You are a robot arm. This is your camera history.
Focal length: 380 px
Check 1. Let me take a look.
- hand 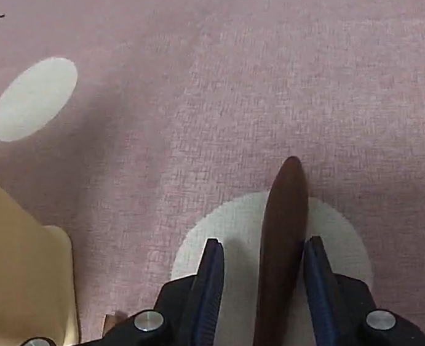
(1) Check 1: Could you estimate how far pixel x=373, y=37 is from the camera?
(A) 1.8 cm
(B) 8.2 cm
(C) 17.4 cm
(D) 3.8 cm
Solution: (C)
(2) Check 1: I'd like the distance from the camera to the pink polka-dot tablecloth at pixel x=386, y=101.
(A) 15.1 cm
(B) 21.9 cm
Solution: (A)
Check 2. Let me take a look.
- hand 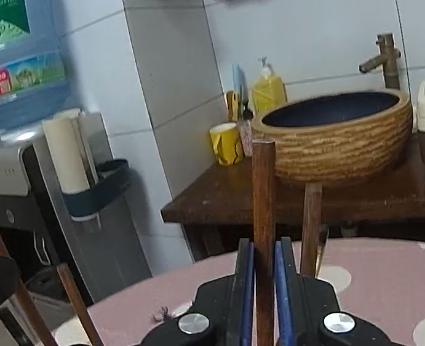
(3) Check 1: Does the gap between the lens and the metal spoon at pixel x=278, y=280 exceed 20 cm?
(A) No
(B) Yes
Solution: (A)
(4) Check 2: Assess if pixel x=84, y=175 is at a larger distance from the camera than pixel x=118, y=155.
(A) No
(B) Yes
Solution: (A)
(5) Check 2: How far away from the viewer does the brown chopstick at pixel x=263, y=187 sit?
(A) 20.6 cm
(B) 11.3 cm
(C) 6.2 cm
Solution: (B)
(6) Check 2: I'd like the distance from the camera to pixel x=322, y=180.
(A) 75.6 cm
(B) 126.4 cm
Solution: (A)
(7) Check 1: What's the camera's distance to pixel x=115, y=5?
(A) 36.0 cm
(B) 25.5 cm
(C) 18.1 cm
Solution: (B)
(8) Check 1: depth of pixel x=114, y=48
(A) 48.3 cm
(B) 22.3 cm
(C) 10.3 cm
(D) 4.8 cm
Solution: (B)
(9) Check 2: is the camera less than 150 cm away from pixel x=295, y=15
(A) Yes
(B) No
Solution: (A)
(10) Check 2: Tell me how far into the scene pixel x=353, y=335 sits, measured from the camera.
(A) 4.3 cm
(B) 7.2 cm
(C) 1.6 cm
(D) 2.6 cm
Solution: (B)
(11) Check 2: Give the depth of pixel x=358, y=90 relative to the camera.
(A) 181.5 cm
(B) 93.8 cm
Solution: (B)
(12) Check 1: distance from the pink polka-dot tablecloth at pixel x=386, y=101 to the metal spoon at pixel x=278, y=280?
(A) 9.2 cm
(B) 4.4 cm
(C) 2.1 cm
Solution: (A)
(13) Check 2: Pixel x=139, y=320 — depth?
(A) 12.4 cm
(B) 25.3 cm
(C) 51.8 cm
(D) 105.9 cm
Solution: (C)
